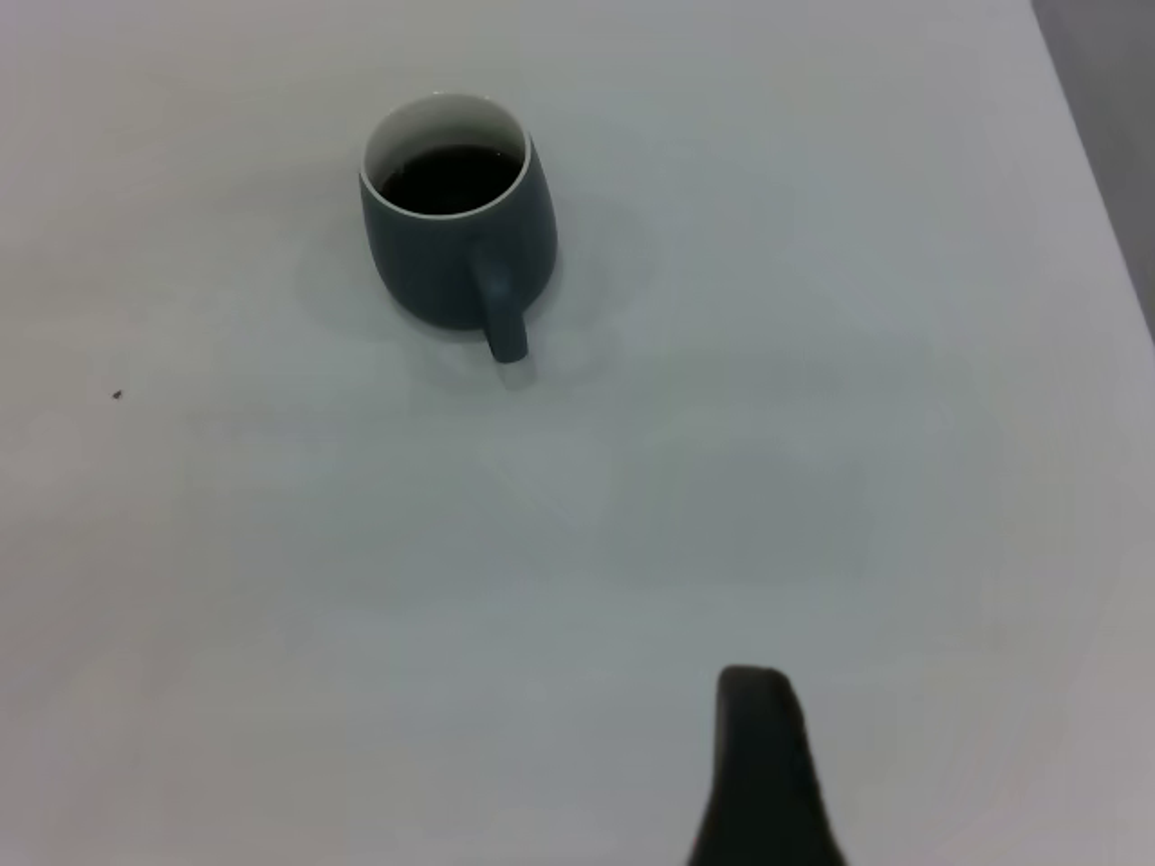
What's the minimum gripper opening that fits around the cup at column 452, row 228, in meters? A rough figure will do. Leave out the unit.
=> 0.09
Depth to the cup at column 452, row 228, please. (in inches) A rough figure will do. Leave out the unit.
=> 20
